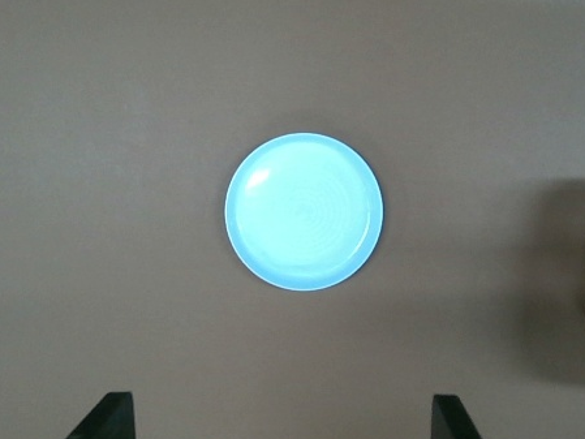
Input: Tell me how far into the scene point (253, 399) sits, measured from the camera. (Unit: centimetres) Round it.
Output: Point (253, 399) sits about 63 centimetres away.
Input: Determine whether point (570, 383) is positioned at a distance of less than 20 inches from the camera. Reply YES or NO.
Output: NO
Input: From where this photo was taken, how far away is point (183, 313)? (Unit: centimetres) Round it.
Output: The camera is 62 centimetres from point (183, 313).
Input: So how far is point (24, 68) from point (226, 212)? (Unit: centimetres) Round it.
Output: I get 30 centimetres.
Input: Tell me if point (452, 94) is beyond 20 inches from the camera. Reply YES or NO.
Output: YES
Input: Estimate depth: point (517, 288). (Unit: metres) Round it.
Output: I'd estimate 0.61 metres.
